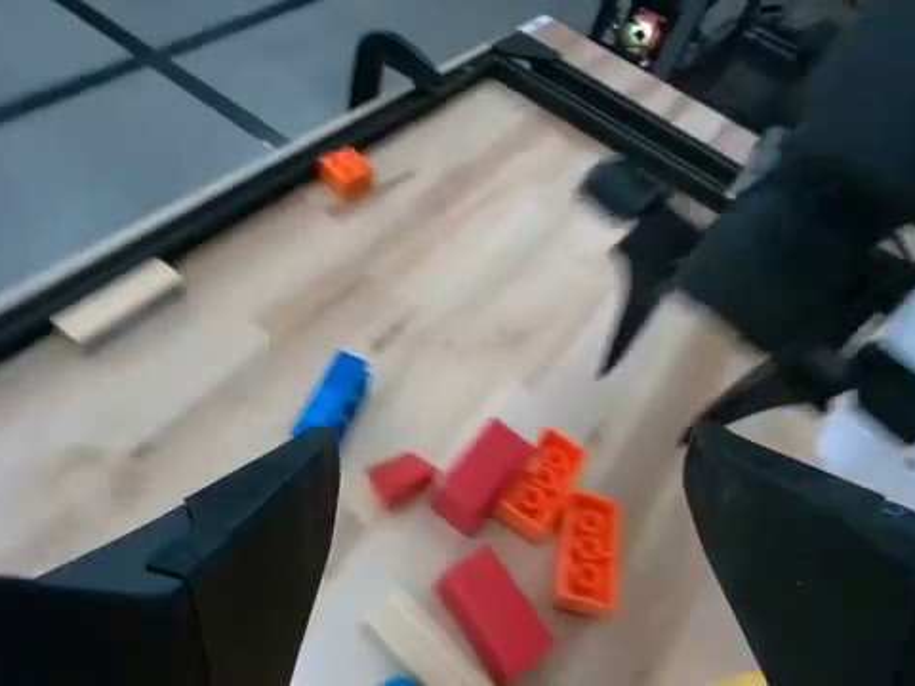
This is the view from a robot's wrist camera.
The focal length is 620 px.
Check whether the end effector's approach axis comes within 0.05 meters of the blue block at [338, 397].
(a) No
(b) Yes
(a)
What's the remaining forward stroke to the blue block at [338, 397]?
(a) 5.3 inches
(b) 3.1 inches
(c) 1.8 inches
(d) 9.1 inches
(d)
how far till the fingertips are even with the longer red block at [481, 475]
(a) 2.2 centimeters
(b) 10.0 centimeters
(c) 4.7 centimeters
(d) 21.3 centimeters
(d)
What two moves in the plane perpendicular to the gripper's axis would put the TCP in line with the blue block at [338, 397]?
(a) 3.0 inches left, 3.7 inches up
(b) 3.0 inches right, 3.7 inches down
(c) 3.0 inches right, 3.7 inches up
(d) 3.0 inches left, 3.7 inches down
(d)
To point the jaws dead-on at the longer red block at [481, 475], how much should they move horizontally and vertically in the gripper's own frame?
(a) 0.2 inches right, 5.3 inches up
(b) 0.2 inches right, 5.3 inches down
(b)
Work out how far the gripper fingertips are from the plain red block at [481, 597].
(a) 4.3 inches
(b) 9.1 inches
(b)
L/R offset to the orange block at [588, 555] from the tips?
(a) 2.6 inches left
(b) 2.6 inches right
(b)
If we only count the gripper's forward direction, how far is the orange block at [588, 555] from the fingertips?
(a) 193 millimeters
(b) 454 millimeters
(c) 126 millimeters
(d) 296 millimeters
(a)
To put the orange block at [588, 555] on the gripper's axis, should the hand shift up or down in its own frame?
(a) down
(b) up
(a)
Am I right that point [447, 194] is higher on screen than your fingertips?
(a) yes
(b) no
(a)
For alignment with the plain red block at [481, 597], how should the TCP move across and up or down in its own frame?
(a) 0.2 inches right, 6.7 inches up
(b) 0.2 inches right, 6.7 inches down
(b)
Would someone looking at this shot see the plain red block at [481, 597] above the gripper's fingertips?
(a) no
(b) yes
(a)
